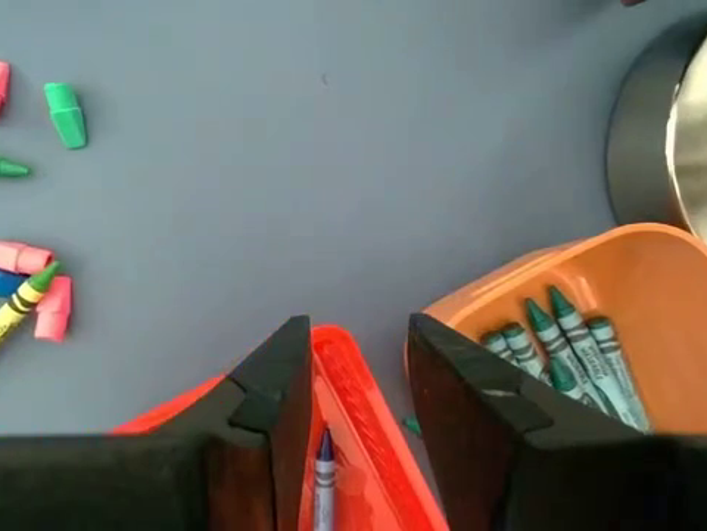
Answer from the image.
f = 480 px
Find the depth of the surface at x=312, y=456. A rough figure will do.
0.20 m
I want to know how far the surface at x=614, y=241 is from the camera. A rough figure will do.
0.16 m
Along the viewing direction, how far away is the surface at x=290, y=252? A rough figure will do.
0.19 m
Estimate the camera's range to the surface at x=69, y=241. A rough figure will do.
0.18 m
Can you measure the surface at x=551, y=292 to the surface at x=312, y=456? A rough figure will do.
0.12 m
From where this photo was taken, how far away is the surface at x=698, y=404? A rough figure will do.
0.19 m
